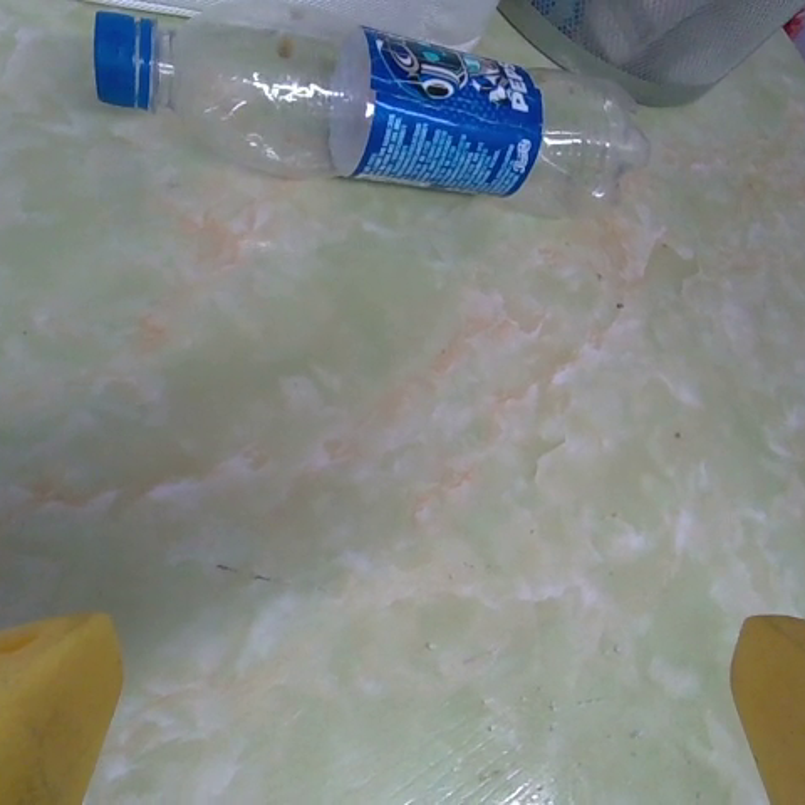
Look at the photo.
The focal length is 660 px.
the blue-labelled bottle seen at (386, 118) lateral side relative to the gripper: left
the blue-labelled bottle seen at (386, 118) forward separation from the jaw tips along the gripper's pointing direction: 8.0 inches
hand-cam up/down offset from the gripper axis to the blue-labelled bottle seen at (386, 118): 1.8 inches up
